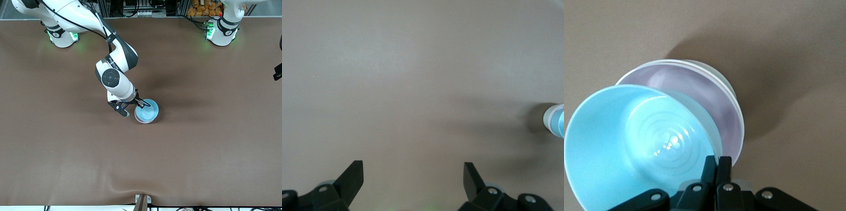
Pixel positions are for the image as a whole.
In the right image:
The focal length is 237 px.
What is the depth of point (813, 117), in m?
0.225
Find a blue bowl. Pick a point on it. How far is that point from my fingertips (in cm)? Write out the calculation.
Where the fingertips would meet: pixel (718, 168), depth ~ 16.4 cm
Blue bowl: pixel (635, 146), depth ~ 19.4 cm
Forward = object depth - fingertip depth = 19.4 - 16.4 = 3.0 cm
Right of the fingertips ~ -7.1 cm
Down from the fingertips ~ -0.7 cm
Straight-line distance = sqrt(forward**2 + right**2 + down**2) = sqrt(3.0**2 + (-7.1)**2 + (-0.7)**2) = 7.7 cm
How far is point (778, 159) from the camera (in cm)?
24.1
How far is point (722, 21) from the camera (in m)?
0.209
